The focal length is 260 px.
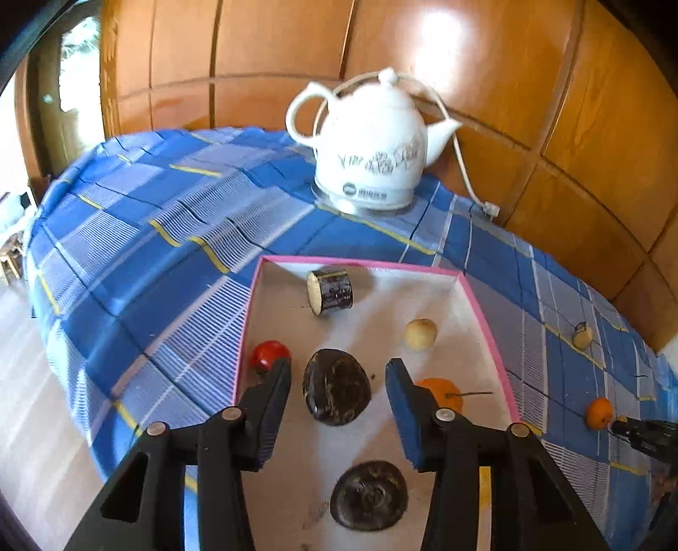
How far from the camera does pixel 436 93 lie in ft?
0.994

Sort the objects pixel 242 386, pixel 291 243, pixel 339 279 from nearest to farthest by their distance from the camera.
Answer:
pixel 242 386, pixel 339 279, pixel 291 243

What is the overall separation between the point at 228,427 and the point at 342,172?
0.994ft

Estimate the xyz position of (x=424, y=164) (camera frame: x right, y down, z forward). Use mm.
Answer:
(119, -177, 305)

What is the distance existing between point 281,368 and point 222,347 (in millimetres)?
101

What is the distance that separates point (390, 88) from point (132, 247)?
1.175 feet

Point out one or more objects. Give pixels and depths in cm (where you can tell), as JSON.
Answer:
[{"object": "pink-rimmed box", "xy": [462, 321], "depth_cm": 22.1}, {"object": "dark fruit", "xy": [336, 386]}, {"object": "wood panel wall", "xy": [550, 106]}]

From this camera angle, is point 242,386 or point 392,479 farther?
point 242,386

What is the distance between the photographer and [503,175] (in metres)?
0.371

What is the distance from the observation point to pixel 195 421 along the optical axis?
0.139 metres

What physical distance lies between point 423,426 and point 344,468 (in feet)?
0.308

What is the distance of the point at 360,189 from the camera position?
0.306m

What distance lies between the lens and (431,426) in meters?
0.073

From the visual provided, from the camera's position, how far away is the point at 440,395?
0.142 metres

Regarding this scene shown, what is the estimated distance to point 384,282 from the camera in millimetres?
235

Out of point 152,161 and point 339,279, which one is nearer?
point 339,279

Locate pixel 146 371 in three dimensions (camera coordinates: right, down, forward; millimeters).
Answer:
(-144, 58, 152)

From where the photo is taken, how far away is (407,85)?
0.339m
